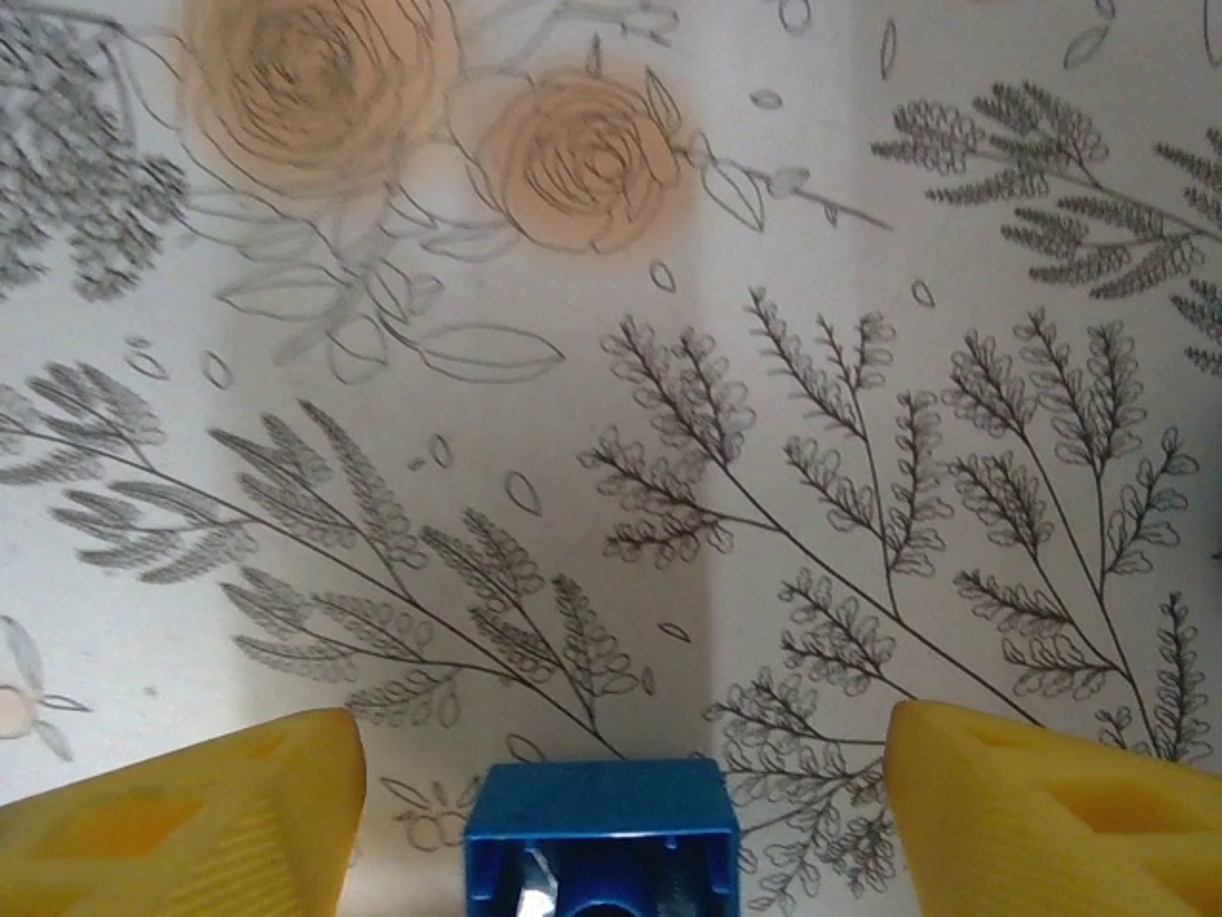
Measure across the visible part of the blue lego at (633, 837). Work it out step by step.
Physical span ≈ 3.1 cm
Opposite edges: (464, 837), (737, 837)
Apparent span = 737 − 464 = 273 px
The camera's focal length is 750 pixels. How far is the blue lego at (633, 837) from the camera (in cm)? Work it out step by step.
Distance = focal length × physical span / apparent span = 750 × 3.1 / 273 = 8.5 cm
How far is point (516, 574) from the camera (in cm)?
10.7
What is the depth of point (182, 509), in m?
0.107
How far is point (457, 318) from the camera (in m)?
0.107
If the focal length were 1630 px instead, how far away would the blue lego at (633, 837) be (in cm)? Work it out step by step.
Distance = focal length × physical span / apparent span = 1630 × 3.1 / 273 = 18.5 cm
